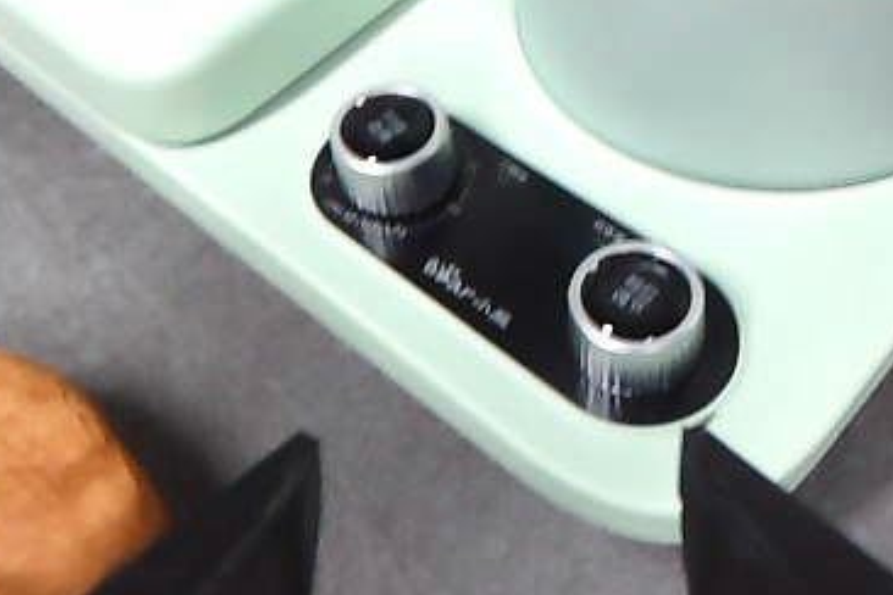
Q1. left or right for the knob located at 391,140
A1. Left.

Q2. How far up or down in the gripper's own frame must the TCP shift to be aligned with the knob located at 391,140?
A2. 2.1 cm down.

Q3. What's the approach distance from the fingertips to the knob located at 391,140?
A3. 18.3 cm.

